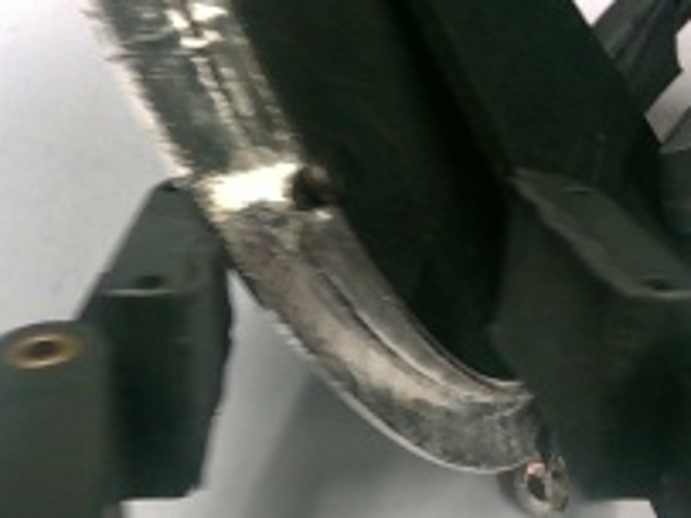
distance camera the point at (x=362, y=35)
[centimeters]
Roughly 9.3 centimeters.
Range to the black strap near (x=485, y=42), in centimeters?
I'd estimate 10.3 centimeters.
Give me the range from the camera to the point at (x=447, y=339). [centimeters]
I'd say 10.3 centimeters.
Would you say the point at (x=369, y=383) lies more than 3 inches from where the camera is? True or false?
True.
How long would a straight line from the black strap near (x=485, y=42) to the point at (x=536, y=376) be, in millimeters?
I get 46 millimeters.
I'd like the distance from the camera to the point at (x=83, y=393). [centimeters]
The camera is 6.8 centimeters from the point at (x=83, y=393).
